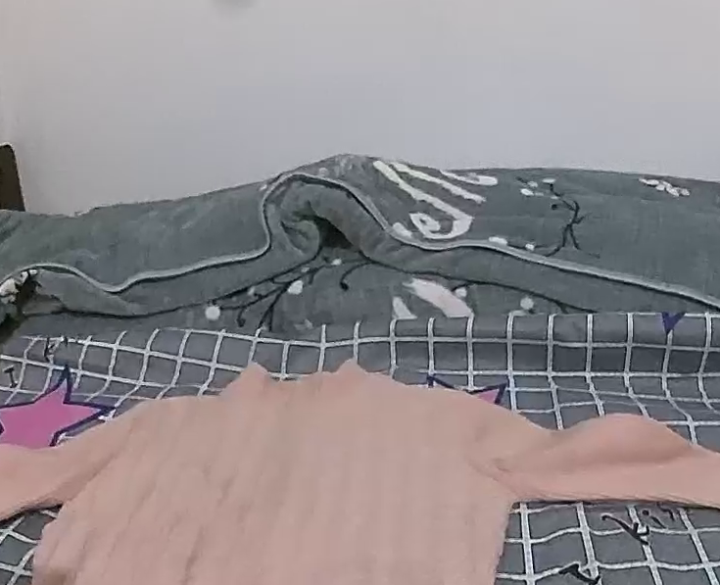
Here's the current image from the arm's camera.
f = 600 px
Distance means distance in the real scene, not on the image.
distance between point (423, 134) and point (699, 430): 70.6 cm
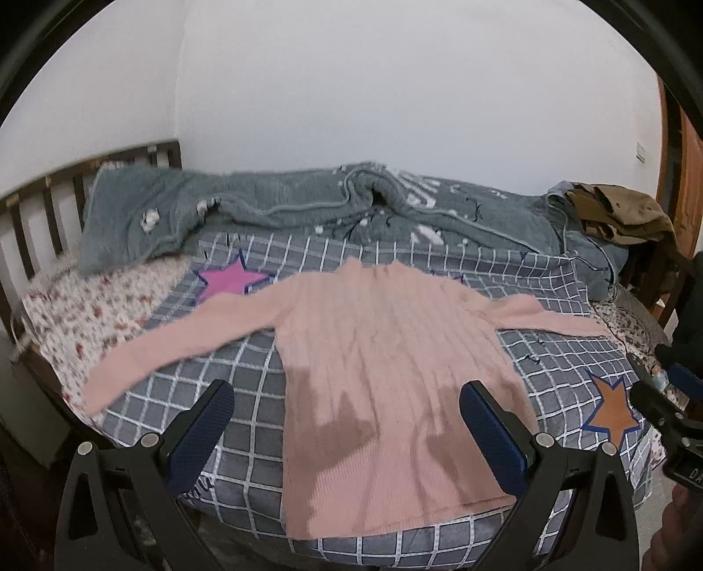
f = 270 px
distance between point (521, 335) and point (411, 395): 26.9 cm
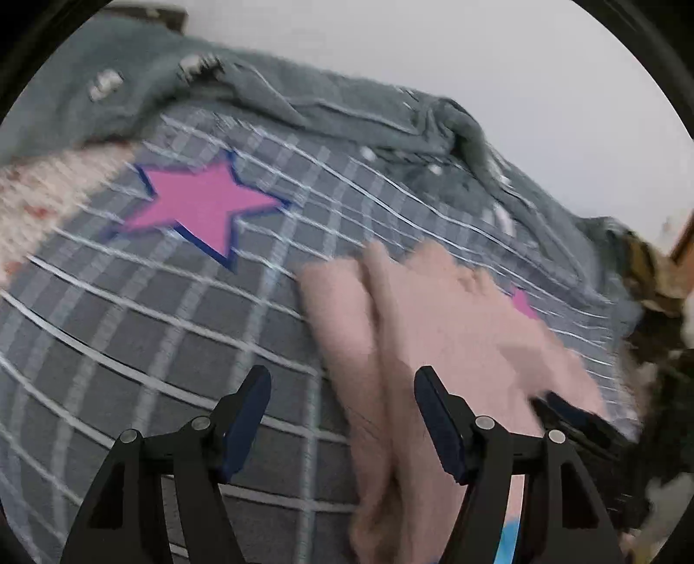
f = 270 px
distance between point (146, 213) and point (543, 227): 64.0 cm
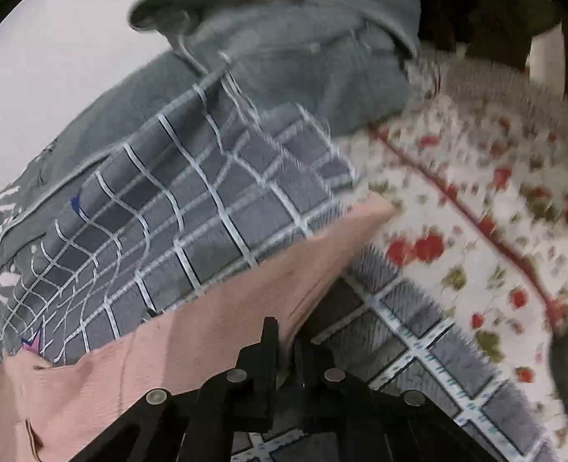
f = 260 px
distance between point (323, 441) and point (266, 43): 28.8 cm
